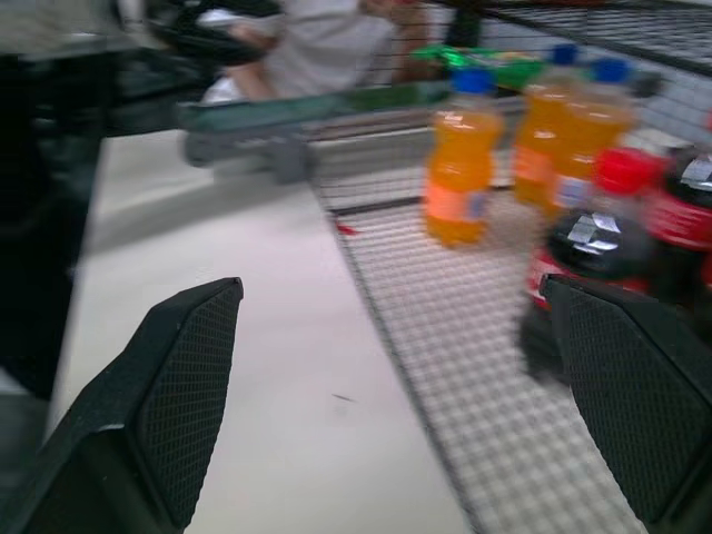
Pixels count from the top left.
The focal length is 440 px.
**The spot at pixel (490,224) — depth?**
Around 18.3 in.

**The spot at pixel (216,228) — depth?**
Around 18.4 in.

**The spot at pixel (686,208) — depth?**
Around 11.4 in.

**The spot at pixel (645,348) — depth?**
Around 2.7 in.

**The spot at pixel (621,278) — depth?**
Around 9.6 in.

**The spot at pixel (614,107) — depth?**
Around 14.8 in.

